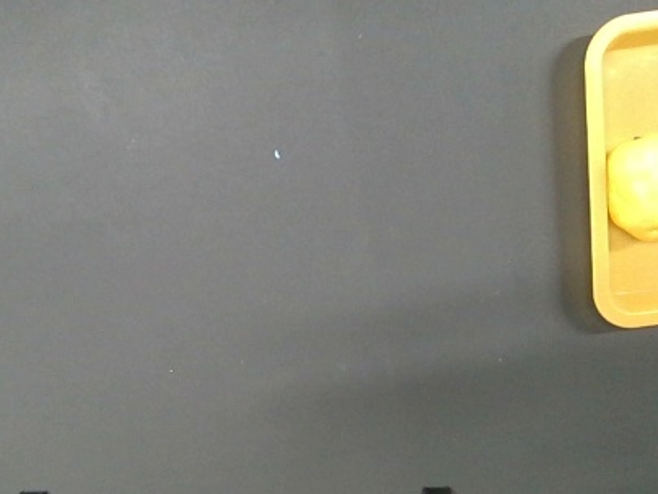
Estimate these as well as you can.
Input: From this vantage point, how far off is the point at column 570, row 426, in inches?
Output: 24.1 in
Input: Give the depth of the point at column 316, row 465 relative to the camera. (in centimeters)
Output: 59.5 cm
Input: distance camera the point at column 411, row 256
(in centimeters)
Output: 57.9 cm
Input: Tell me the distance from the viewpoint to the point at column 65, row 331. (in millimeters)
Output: 560 mm
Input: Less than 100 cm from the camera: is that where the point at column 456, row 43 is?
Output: yes
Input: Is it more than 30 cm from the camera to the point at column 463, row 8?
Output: yes
